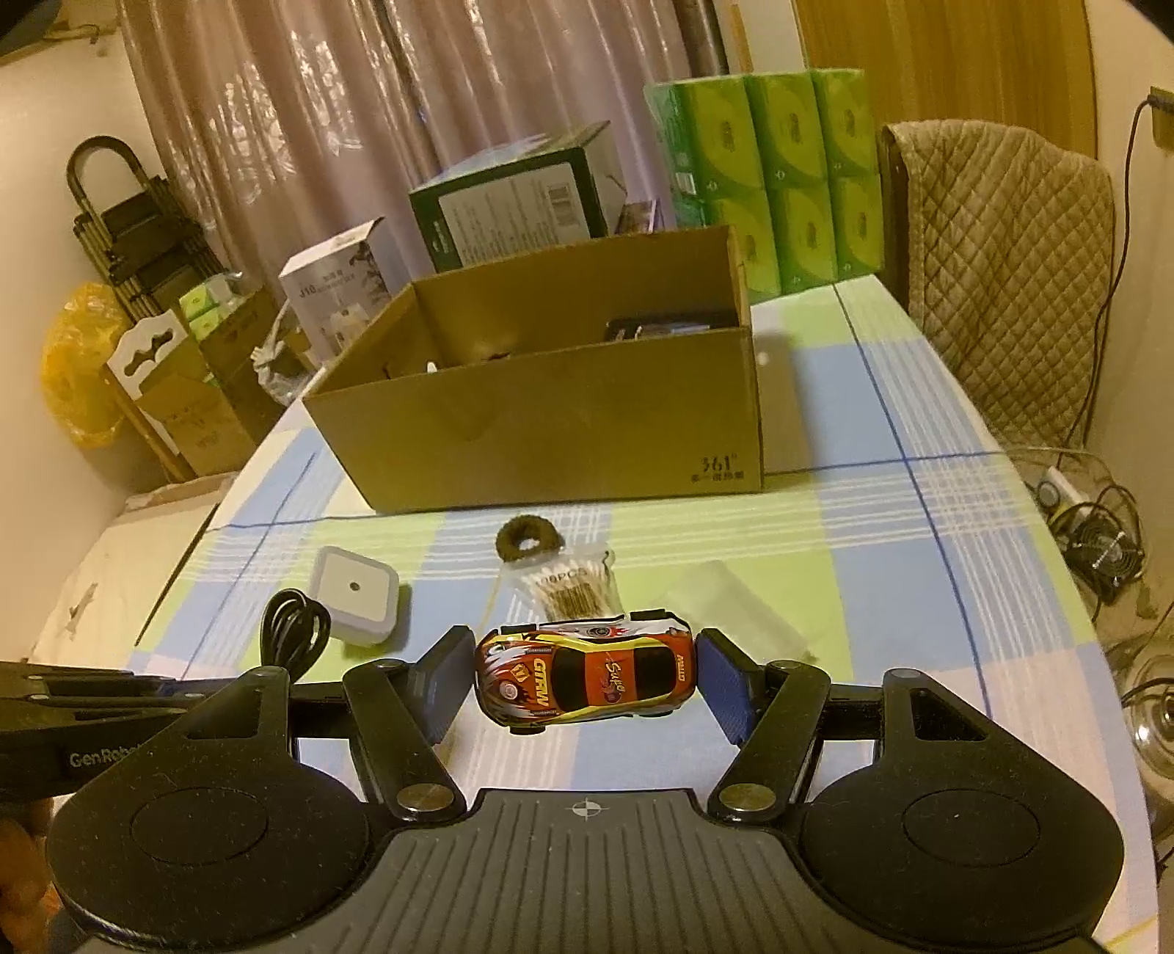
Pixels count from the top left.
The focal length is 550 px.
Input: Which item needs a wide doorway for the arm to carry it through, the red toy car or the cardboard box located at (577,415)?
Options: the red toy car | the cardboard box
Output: the cardboard box
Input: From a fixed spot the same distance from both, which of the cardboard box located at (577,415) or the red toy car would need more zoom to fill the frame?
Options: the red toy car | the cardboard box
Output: the red toy car
